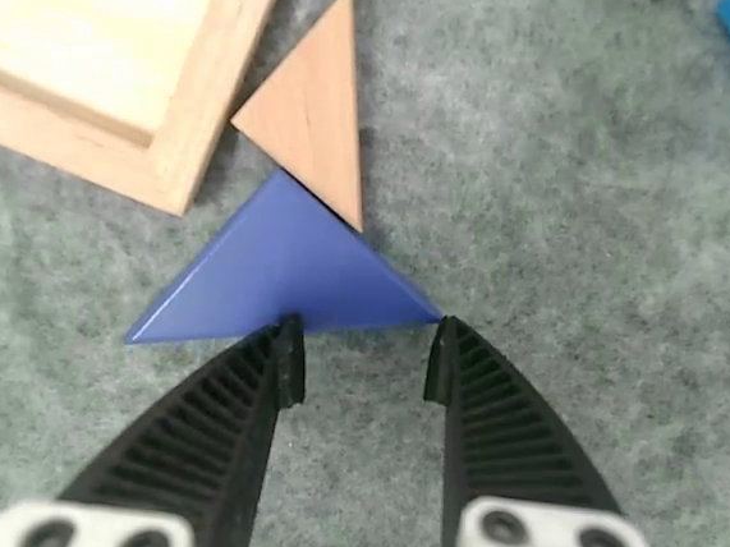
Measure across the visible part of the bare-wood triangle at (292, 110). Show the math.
Real span ≈ 2.3 cm
Edge pixels: (236, 113), (356, 108)
Apparent span = √((356 - 236)² + (113 - 108)²) = 120 px
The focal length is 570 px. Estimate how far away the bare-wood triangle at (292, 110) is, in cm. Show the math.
Distance from the camera = focal length · real span / apparent span = 570 · 2.3 / 120 = 10.9 cm
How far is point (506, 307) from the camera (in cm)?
13.2
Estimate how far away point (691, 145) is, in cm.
13.1
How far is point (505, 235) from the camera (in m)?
0.130
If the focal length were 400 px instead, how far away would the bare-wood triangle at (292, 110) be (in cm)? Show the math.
Distance from the camera = focal length · real span / apparent span = 400 · 2.3 / 120 = 7.7 cm
